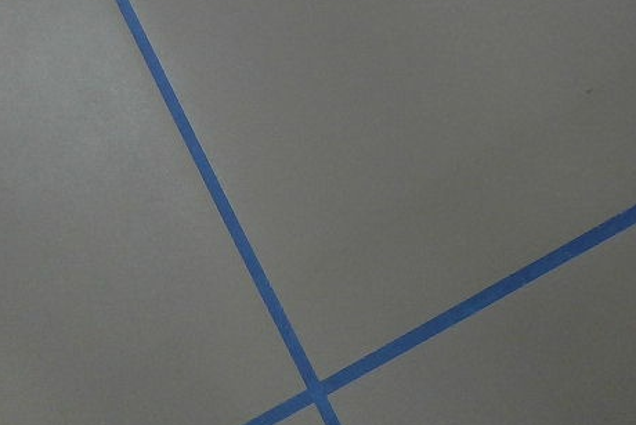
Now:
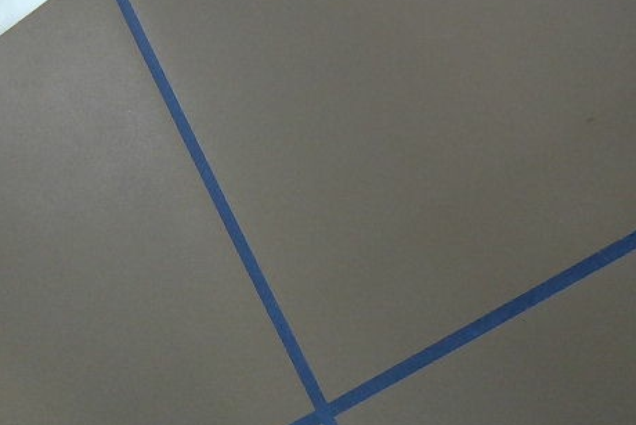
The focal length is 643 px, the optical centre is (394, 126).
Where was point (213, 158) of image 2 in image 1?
[202, 132]
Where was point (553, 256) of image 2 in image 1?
[551, 231]
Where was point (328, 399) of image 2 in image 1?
[320, 377]
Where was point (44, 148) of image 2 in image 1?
[28, 123]
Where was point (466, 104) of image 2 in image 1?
[462, 75]
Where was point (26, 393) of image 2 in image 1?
[13, 373]
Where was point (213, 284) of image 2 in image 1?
[202, 261]
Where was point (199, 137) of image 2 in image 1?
[187, 111]
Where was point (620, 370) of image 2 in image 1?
[618, 346]
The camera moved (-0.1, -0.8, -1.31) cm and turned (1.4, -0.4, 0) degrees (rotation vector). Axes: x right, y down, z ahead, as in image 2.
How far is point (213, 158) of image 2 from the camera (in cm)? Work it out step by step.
In image 1: (202, 132)
Lens distortion: small
With the camera's turn undone = (202, 132) rotated by (-1.4, 0.4, 0) degrees = (207, 148)
Disparity in y = 148 - 158 = -10 px
Pixels from centre = 148 - 126 = 22 px
Depth = (focal length * move down - pixels from centre * move ahead) / disparity = (643 * (-0.8) - 22 * (-1.31)) / (-10) = (-514.4 - (-28.82)) / (-10) = -485.58 / (-10) = 48.6 cm
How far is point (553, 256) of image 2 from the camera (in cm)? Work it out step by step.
In image 1: (551, 231)
Lens distortion: small
With the camera's turn undone = (551, 231) rotated by (-1.4, 0.4, 0) degrees = (556, 247)
Disparity in y = 247 - 256 = -9 px, too small to triangulate
Depth: about 42.1 cm
